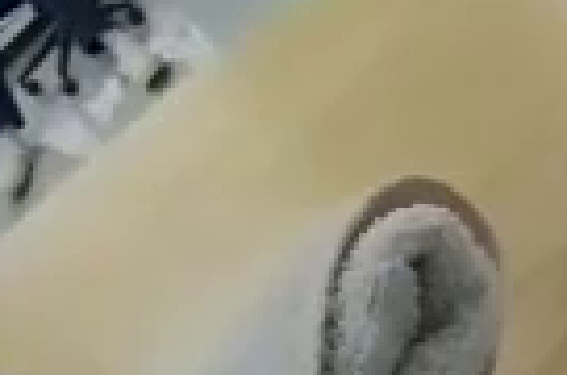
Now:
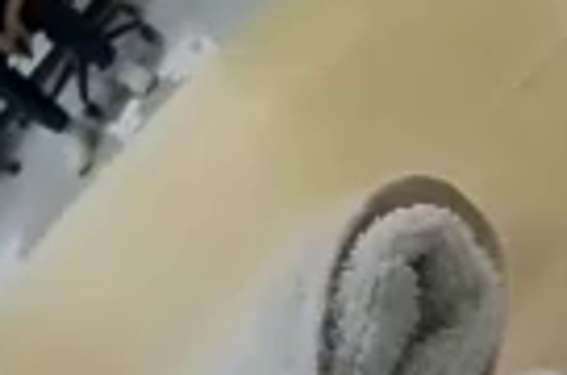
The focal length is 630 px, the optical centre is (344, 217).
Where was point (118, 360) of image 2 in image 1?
[113, 337]
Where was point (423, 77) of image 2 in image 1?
[464, 82]
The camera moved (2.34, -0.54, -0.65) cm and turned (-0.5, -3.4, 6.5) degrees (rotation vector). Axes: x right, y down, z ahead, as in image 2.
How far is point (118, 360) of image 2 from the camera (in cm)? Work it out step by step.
Same point in image 1: (113, 337)
Lens distortion: too large to triangulate
Depth ≈ 25.7 cm
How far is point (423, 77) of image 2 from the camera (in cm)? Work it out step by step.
Same point in image 1: (464, 82)
Lens distortion: small
Corrected for the turn = (464, 82) rotated by (0.5, 3.4, -6.5) degrees = (487, 59)
Parallax in x = 487 − 423 = 64 px
Pixels from centre = 487 − 344 = 143 px
Depth = (focal length × move right − pixels from centre × move ahead) / parallax = (630 × 2.34 − 143 × (-0.65)) / 64 = (1474.2 − (-92.95)) / 64 = 1567.15 / 64 = 24.5 cm
